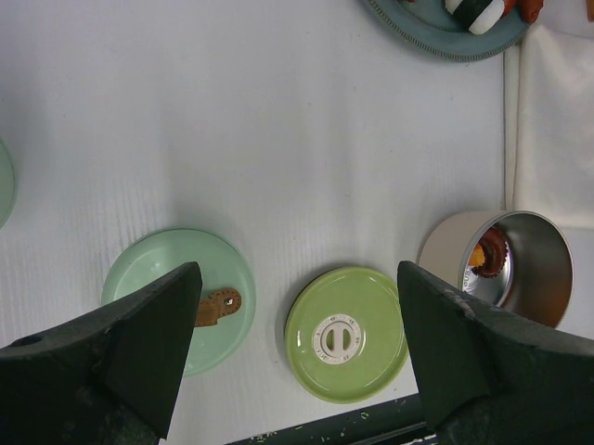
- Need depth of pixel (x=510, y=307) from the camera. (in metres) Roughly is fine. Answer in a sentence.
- From the viewpoint of this photo, pixel (x=510, y=307) is 0.34 m away.
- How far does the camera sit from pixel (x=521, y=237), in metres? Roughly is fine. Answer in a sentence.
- The z-distance from the camera to pixel (x=521, y=237) is 0.33 m.
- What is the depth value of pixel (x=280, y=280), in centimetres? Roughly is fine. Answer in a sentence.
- Pixel (x=280, y=280) has a depth from the camera of 29 cm.
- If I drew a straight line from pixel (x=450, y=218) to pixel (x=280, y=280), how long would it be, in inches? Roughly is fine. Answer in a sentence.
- The 3D distance between pixel (x=450, y=218) and pixel (x=280, y=280) comes to 7 in.
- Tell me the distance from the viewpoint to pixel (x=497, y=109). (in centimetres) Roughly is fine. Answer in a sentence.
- Pixel (x=497, y=109) is at a depth of 35 cm.
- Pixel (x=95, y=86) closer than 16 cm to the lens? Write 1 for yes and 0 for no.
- 0
